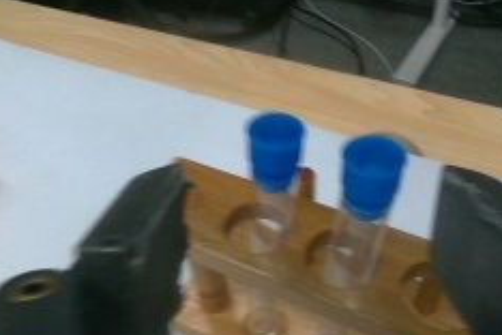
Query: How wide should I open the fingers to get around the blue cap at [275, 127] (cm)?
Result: 1.3
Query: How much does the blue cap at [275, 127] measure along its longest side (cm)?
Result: 2.2
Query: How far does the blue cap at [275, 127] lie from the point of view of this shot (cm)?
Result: 12.9
